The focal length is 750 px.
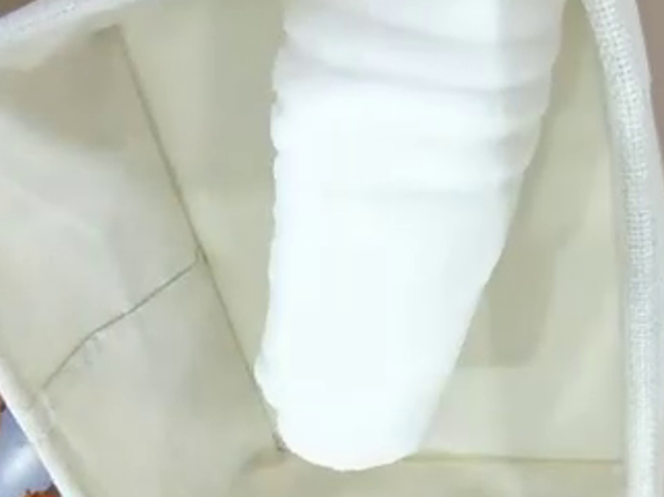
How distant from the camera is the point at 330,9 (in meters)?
0.21

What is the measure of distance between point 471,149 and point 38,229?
16.3cm

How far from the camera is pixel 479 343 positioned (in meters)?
0.34

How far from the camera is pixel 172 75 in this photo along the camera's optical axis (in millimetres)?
319

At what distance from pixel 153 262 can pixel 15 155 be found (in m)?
0.09

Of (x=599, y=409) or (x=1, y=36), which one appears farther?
(x=599, y=409)

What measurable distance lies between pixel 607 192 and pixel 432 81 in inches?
4.36

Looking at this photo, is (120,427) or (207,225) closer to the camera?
(120,427)

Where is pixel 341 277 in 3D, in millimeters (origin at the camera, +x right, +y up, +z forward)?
(3, -10, 251)

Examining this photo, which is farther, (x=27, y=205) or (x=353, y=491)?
(x=353, y=491)

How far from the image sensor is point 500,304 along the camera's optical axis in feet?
1.07

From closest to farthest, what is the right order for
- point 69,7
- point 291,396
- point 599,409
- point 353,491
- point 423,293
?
1. point 69,7
2. point 423,293
3. point 291,396
4. point 599,409
5. point 353,491

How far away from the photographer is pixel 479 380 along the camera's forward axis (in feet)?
1.14

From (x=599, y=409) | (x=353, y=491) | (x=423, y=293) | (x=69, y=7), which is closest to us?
(x=69, y=7)

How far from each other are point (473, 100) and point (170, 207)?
0.576ft

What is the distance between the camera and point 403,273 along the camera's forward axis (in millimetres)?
246

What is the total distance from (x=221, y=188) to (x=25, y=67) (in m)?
0.11

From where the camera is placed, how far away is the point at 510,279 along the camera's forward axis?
0.32m

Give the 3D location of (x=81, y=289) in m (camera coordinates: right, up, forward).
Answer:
(-0.101, -0.015, 0.291)

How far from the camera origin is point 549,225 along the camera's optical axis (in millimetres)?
298

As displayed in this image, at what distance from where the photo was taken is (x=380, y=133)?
0.724 feet

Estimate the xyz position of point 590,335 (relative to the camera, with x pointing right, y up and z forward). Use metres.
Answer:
(0.114, -0.037, 0.315)
